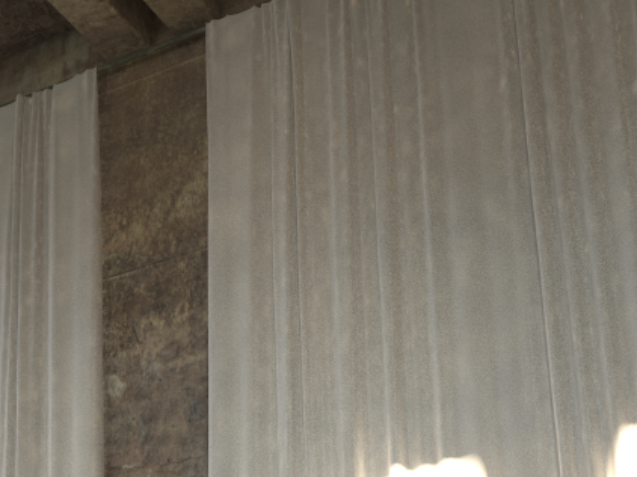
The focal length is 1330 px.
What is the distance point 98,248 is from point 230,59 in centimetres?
184

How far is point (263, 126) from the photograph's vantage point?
10794mm

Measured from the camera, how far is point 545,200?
9.28 metres

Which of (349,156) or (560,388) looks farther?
(349,156)

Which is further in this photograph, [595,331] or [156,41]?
[156,41]

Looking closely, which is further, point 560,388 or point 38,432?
point 38,432

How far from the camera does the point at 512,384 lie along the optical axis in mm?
8741

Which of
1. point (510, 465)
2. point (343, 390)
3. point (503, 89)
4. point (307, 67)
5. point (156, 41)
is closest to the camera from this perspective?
point (510, 465)

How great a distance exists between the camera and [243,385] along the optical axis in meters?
9.71

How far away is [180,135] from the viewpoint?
447 inches

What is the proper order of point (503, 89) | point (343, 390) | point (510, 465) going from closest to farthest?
point (510, 465) → point (343, 390) → point (503, 89)

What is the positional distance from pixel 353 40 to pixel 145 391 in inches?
123

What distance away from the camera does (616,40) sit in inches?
379

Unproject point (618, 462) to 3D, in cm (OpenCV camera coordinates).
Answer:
(185, 136, 815)

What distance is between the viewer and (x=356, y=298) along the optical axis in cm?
963

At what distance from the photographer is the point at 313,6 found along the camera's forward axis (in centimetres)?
1108

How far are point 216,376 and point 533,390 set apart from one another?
2.46m

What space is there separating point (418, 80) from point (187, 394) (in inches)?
113

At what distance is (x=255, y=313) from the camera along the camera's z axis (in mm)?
9951

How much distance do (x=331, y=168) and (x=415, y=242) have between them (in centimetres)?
102

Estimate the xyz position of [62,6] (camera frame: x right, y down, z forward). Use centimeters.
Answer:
(-211, -186, 1148)

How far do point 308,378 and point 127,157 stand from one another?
3.05 metres

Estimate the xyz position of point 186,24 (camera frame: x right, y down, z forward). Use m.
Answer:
(-1.12, -1.74, 11.74)
